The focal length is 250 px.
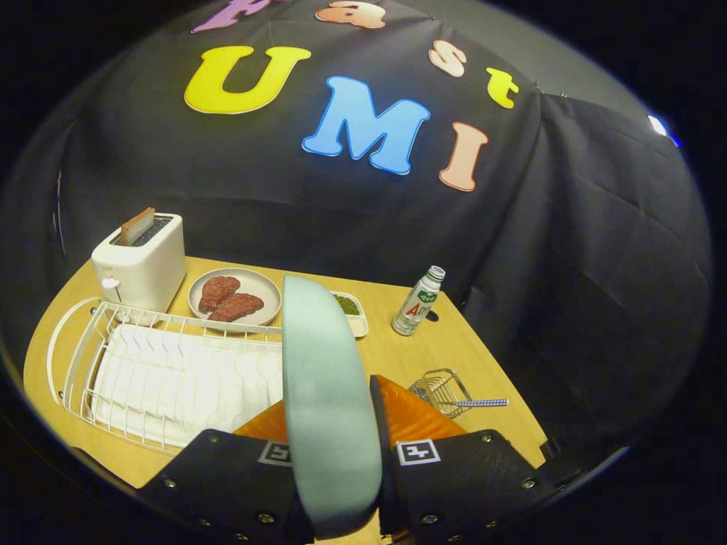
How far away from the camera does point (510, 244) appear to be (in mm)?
915

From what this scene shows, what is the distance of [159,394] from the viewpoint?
0.216m

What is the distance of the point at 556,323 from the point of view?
0.731 metres

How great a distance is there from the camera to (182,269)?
0.448 m

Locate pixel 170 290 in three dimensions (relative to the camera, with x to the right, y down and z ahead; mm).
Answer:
(-377, 35, 379)

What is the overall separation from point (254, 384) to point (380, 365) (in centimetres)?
26.0

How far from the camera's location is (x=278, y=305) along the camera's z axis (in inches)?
19.34

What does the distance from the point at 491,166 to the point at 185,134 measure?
3.333 feet

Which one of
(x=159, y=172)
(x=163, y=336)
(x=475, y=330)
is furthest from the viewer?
(x=475, y=330)

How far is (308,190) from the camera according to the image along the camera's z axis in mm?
641

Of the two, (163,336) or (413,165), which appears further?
(413,165)

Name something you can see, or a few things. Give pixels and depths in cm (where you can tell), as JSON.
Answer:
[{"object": "small wire basket", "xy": [442, 390]}, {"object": "white toaster", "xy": [139, 265]}, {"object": "wooden table", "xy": [438, 348], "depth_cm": 58.7}, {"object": "small bottle", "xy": [418, 301], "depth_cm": 53.7}, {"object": "white wire dish rack", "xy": [166, 379]}, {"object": "pale green plate", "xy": [326, 393]}]

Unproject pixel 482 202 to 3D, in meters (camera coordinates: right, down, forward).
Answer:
(0.472, -0.322, 0.872)

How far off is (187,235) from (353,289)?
1.713 feet

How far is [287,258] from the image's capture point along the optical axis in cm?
74.1

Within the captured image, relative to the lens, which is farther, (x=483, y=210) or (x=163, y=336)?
(x=483, y=210)

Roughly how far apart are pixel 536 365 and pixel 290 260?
1.061 metres

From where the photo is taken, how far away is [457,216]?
0.872 meters
